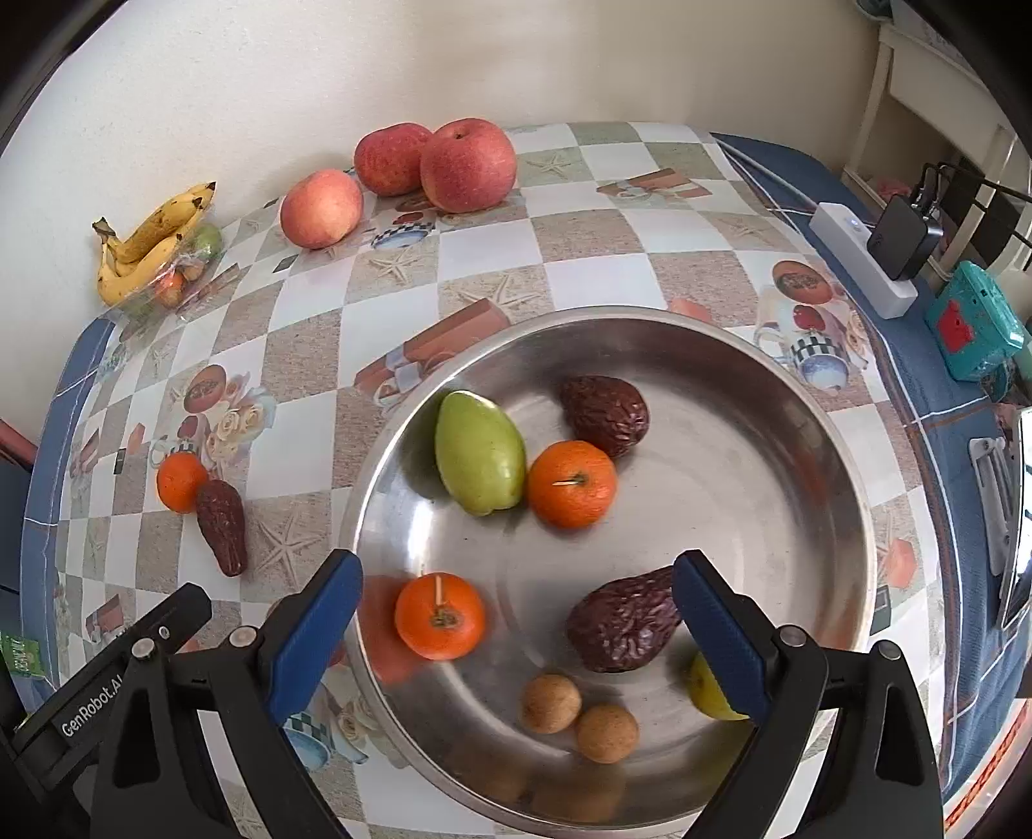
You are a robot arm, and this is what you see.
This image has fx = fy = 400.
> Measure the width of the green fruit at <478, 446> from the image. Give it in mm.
36mm.
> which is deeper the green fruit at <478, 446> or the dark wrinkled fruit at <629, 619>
The green fruit.
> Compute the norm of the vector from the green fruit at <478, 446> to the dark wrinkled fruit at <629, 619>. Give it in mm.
86mm.
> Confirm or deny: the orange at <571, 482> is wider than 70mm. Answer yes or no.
No.
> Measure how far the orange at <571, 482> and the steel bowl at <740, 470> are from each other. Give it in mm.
89mm.
